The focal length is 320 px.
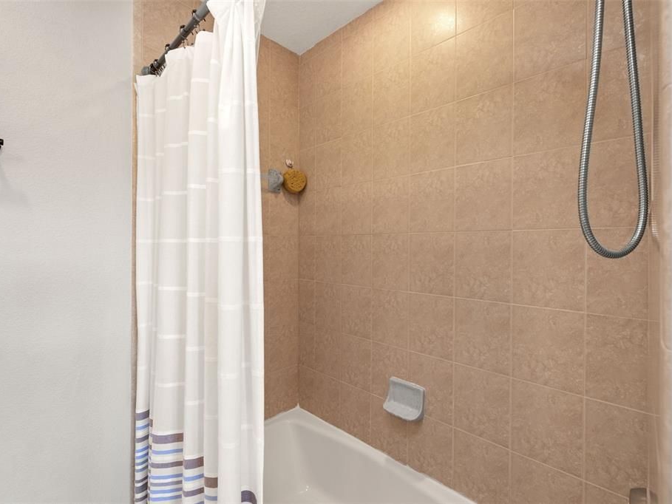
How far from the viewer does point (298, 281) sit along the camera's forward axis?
6.17 feet

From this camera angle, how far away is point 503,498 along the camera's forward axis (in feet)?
3.57

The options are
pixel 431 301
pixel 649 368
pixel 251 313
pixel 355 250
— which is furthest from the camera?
pixel 355 250

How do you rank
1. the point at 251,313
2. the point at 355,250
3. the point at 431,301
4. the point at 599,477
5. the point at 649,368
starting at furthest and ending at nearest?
the point at 355,250, the point at 431,301, the point at 599,477, the point at 251,313, the point at 649,368

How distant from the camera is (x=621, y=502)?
2.83 feet

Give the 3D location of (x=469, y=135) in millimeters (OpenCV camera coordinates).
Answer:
(494, -432, 1173)

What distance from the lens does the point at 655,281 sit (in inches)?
8.7

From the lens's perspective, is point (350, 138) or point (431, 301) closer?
point (431, 301)

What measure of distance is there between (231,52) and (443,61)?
0.86 metres

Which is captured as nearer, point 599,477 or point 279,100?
point 599,477

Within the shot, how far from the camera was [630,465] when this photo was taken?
0.85m

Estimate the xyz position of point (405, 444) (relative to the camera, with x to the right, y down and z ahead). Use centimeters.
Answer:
(30, 83, 137)

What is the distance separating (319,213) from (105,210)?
940mm

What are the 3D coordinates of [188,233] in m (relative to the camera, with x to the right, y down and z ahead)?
(-0.38, -0.05, 0.85)

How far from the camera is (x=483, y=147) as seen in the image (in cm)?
114

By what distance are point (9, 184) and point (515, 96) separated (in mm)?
1594

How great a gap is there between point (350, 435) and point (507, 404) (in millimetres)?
828

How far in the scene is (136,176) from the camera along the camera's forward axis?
47.7 inches

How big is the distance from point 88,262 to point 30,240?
0.51 ft

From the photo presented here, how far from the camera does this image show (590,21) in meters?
0.91

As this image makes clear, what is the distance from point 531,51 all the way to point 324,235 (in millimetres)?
1140

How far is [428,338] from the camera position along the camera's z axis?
4.23 feet

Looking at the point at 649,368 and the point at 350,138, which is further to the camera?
the point at 350,138
